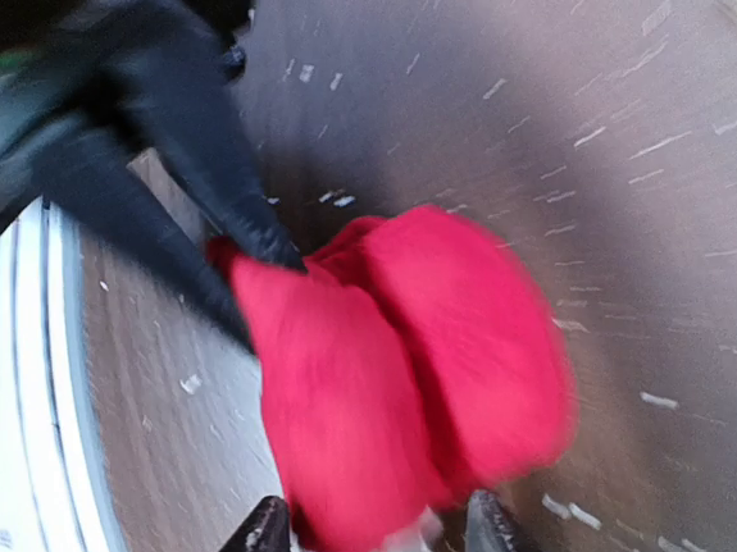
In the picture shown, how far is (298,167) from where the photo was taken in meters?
0.158

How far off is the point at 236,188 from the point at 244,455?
0.297 ft

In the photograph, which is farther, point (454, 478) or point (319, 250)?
point (319, 250)

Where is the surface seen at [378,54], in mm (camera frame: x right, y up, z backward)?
(4, 92, -166)

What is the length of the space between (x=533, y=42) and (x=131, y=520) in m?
0.250

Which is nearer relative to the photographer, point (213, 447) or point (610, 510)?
point (610, 510)

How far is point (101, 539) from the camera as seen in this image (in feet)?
0.441

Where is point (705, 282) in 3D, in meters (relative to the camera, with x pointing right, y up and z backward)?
(0.111, -0.002, -0.114)

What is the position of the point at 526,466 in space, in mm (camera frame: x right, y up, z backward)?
(45, -54, -111)

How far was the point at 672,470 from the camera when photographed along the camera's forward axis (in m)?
0.102

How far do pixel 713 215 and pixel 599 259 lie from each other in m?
0.051

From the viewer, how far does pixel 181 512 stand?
13.2cm

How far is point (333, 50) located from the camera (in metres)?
0.172

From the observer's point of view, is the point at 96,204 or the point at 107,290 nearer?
the point at 96,204

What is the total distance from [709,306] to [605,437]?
56 mm

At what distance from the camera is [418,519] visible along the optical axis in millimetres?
86

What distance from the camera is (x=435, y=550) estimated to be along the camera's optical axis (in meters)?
0.112

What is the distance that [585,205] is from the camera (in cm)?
13.1

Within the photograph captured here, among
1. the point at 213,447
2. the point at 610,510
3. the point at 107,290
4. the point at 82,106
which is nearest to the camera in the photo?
the point at 82,106

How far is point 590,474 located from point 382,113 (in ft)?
0.468

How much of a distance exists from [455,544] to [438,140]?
0.133 meters

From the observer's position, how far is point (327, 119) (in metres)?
0.162

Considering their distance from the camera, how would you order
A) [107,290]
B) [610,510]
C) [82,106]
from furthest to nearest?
[107,290], [610,510], [82,106]
